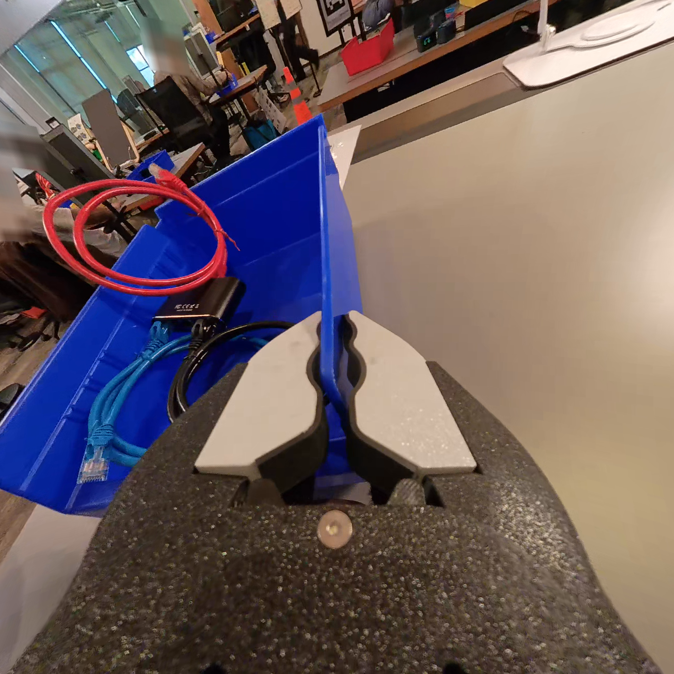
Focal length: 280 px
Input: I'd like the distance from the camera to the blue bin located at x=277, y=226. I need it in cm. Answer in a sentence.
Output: The estimated depth of the blue bin located at x=277, y=226 from the camera is 33.2 centimeters.
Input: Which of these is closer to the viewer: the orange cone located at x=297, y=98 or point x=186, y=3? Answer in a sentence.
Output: Looking at the orange cone located at x=297, y=98 and point x=186, y=3, what sits nearer the lens is the orange cone located at x=297, y=98.
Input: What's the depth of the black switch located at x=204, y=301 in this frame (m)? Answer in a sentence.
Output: The black switch located at x=204, y=301 lies at roughly 0.254 meters from the camera.
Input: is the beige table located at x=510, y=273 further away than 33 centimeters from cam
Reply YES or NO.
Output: NO
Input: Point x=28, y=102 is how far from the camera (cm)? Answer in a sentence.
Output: The depth of point x=28, y=102 is 487.0 centimeters.
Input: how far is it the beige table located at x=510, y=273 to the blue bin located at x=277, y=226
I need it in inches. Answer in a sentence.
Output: The real-world distance between the beige table located at x=510, y=273 and the blue bin located at x=277, y=226 is approximately 9.7 inches.
